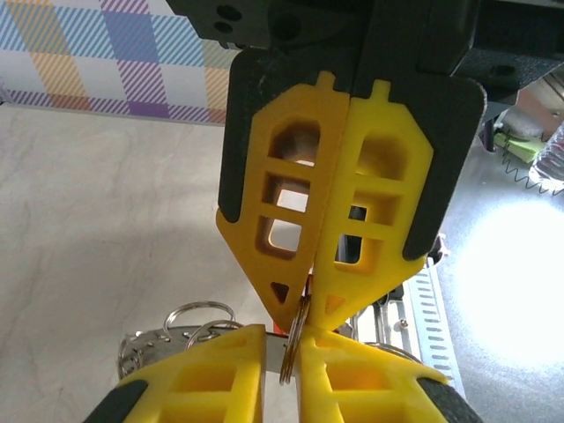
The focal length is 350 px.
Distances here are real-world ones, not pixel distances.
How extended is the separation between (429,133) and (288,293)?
0.161 ft

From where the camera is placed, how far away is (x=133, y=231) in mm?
489

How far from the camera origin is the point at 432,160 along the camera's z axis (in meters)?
0.072

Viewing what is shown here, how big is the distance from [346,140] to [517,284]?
0.513 meters

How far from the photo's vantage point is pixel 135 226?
1.624ft

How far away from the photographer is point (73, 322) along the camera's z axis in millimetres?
397

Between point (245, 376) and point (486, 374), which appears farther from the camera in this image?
point (486, 374)

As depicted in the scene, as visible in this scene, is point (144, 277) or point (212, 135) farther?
point (212, 135)

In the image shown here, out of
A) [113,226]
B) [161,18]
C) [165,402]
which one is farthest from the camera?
[161,18]

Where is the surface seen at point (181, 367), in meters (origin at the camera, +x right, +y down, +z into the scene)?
(-0.019, 0.031, 0.069)

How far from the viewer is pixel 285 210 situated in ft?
0.266

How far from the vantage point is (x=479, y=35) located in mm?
83

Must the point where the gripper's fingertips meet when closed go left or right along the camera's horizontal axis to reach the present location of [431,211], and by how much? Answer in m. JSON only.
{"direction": "right", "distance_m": 0.033}

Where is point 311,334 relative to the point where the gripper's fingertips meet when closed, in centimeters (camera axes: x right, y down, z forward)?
(0.7, -0.6, -1.0)

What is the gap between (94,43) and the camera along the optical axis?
0.658 metres

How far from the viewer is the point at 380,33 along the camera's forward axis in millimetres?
67

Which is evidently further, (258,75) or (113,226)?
(113,226)

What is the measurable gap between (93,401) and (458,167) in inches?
15.87

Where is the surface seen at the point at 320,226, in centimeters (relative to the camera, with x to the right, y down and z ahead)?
(1.0, 0.3, 8.0)

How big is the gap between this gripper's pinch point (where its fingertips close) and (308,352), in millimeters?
20

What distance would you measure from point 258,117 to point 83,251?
1.542 ft

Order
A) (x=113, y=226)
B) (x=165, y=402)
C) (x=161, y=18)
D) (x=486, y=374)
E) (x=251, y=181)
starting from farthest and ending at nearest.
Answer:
(x=161, y=18) > (x=113, y=226) > (x=486, y=374) > (x=251, y=181) > (x=165, y=402)

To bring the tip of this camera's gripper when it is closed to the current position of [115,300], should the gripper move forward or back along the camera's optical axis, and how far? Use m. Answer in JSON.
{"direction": "forward", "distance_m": 0.326}

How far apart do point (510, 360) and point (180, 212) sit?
18.28 inches

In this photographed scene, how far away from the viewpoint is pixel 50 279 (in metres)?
0.431

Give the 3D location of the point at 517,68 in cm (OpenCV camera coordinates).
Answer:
(6.4, -3.8, 9.0)
